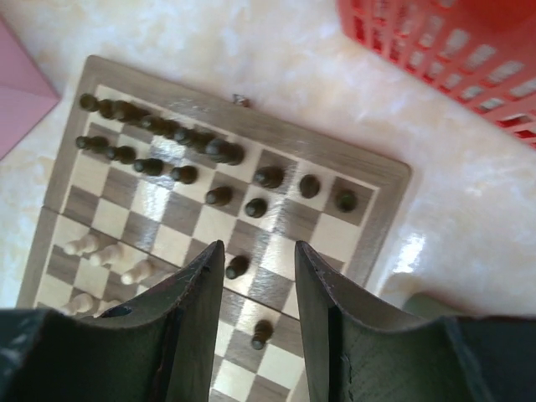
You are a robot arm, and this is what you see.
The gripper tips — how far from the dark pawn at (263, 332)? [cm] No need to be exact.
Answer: Right now, the dark pawn at (263, 332) is 13 cm from the gripper tips.
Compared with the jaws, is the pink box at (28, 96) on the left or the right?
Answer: With the gripper as reference, the pink box sits to the left.
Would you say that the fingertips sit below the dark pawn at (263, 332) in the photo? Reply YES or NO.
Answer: NO.
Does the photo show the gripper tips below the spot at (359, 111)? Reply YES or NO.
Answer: YES.
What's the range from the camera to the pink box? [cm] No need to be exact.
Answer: The range from the camera to the pink box is 28 cm.
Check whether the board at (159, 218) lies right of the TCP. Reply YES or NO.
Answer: NO
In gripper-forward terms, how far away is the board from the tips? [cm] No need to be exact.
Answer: Projected onto the approach axis, the distance from the fingertips to the board comes to 9 cm.
